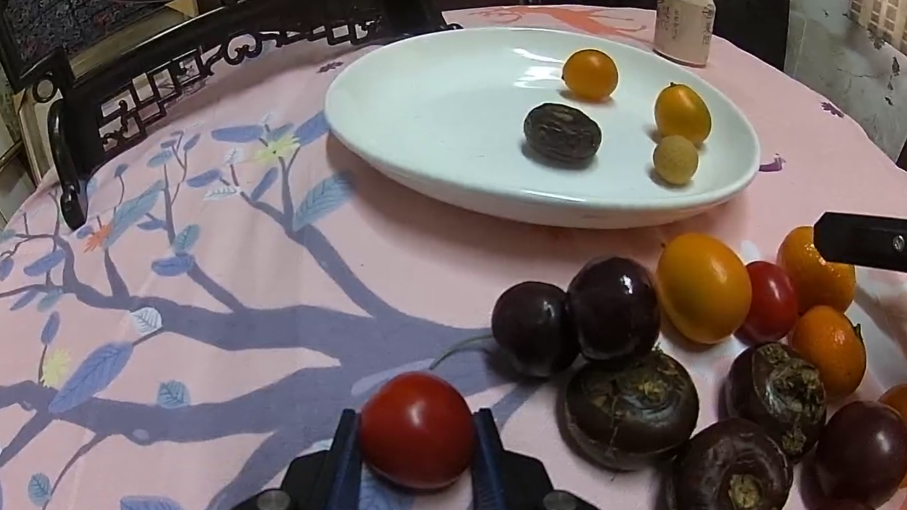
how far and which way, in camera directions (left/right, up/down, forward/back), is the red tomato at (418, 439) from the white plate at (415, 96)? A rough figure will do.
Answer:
0 in right / 7 in down / 6 in back.
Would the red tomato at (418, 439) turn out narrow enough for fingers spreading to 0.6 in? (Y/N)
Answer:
N.
